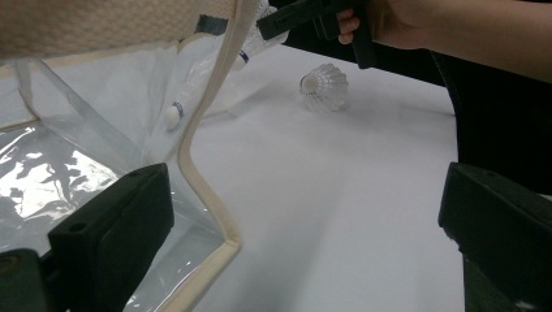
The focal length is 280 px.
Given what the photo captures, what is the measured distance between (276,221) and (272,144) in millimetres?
104

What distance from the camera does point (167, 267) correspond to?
16.6cm

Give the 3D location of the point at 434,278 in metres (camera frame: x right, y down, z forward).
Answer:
(0.104, 0.081, 0.186)

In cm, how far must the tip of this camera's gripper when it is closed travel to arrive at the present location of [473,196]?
5.8

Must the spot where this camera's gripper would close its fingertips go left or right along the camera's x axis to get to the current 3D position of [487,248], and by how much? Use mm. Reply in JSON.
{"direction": "right", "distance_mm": 43}

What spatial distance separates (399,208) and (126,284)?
8.69 inches

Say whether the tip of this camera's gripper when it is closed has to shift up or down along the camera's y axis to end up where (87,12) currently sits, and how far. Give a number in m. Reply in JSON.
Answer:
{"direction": "up", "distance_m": 0.035}

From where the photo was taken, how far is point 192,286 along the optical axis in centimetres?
15.3

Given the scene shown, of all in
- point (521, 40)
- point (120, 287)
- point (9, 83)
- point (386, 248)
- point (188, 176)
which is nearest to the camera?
point (120, 287)

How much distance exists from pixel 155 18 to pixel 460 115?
49.7 cm

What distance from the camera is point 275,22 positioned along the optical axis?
12.15 inches

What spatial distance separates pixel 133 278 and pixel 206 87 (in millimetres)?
95

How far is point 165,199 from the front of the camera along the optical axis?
0.088 meters

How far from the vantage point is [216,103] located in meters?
0.354

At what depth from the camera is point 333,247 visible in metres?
0.196

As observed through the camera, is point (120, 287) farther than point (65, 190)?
No

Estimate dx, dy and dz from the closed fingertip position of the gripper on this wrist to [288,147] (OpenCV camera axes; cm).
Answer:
(0.3, -1.6, 17.9)

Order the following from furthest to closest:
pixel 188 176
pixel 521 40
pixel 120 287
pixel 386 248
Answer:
pixel 521 40, pixel 386 248, pixel 188 176, pixel 120 287

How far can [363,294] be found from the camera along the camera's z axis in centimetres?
17.0

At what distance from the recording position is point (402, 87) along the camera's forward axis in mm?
501

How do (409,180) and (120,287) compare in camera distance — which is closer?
(120,287)

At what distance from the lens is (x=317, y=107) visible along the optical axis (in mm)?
384

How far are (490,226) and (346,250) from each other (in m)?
0.135

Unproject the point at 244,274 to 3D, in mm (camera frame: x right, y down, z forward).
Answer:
(-19, 72, 170)

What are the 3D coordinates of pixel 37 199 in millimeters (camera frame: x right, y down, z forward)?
(-166, 30, 194)

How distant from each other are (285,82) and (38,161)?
0.321 m

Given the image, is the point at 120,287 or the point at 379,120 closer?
the point at 120,287
